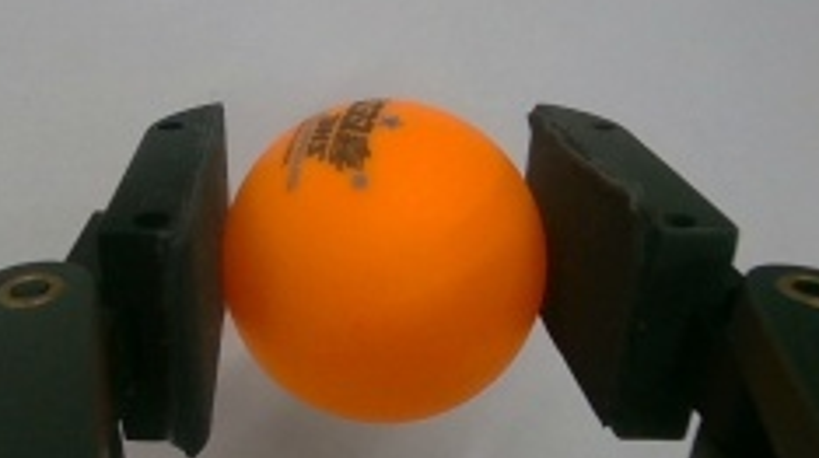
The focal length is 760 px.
[request] How far away from the viewer does the orange ball sit (mm)?
[reply] 73mm.
[request] Edge to edge, how wide is the orange ball (mm)?
[reply] 35mm.
